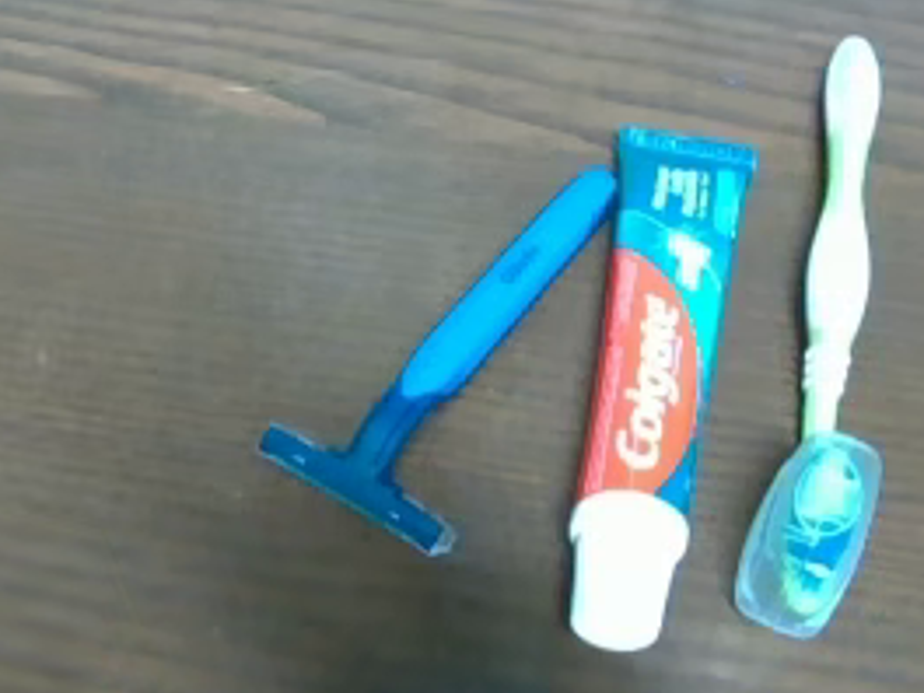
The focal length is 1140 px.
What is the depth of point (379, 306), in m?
0.261
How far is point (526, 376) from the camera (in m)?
0.251
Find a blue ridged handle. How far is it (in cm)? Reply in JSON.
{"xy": [477, 327], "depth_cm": 23.7}
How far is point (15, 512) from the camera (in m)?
0.228
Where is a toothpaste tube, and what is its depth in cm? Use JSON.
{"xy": [687, 176], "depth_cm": 27.4}
